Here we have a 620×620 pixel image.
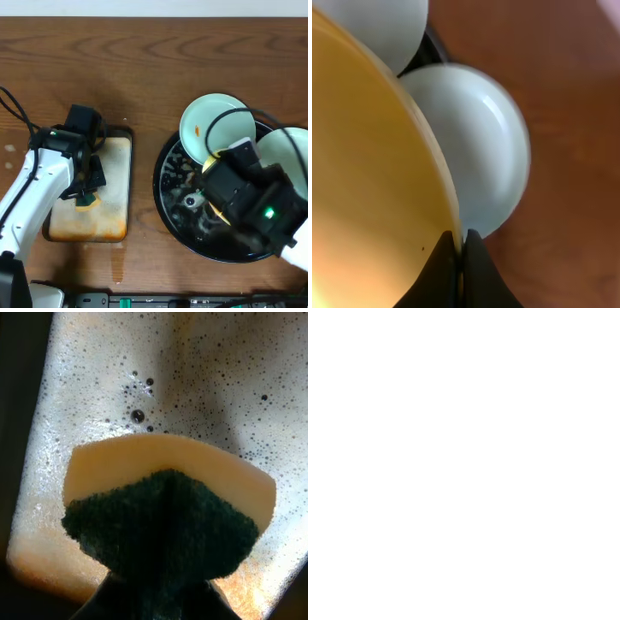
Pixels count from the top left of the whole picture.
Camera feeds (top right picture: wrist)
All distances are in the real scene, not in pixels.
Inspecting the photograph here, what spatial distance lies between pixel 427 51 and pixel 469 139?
0.106 meters

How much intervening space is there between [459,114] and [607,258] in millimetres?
472

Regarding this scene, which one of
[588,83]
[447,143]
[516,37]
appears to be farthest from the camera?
[588,83]

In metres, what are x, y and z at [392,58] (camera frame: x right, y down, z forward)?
(-0.069, -0.091, 0.260)

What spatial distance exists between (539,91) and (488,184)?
0.622ft

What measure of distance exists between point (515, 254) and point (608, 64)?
1.458ft

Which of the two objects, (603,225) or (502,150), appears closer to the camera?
(502,150)

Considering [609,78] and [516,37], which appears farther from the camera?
[609,78]

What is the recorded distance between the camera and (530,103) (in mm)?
424

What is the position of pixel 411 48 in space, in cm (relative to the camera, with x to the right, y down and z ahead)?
(-5.2, -10.0, 26.1)

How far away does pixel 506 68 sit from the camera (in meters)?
0.392

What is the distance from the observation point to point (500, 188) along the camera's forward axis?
0.340 meters

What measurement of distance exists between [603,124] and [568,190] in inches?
7.17

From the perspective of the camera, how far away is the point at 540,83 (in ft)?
1.444

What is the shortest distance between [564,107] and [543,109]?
0.062 m

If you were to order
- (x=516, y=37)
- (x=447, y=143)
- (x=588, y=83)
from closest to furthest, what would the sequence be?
1. (x=447, y=143)
2. (x=516, y=37)
3. (x=588, y=83)

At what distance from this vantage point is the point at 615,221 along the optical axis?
596 millimetres

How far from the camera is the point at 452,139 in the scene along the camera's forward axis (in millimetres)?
309

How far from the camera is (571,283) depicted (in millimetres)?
487

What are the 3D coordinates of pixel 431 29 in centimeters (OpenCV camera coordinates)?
(-4.0, -14.2, 31.3)

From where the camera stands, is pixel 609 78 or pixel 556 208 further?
pixel 609 78

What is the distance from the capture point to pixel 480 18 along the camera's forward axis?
0.362 meters

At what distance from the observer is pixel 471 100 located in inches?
12.39
